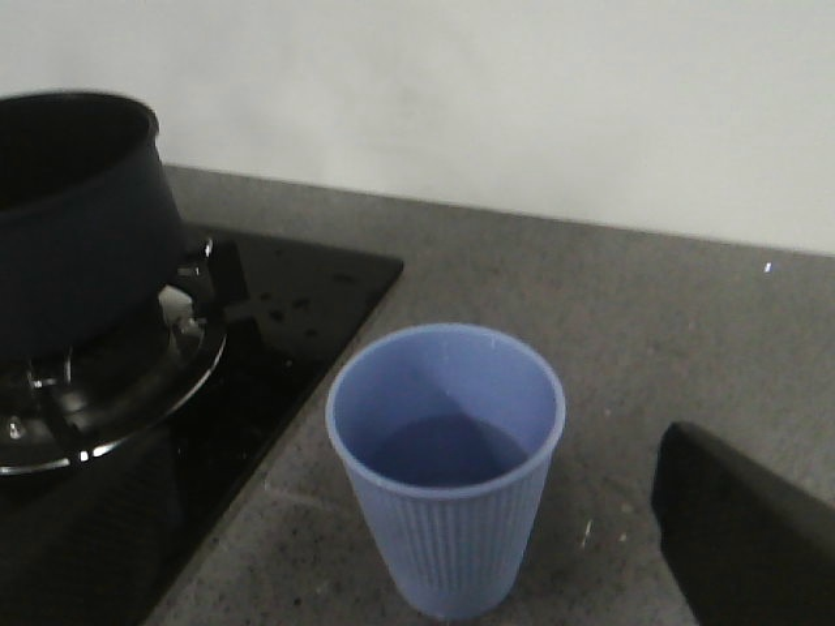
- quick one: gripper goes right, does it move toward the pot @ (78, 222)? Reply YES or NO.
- NO
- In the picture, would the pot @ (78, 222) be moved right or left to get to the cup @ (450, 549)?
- right
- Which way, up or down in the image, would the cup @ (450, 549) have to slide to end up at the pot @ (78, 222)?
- up
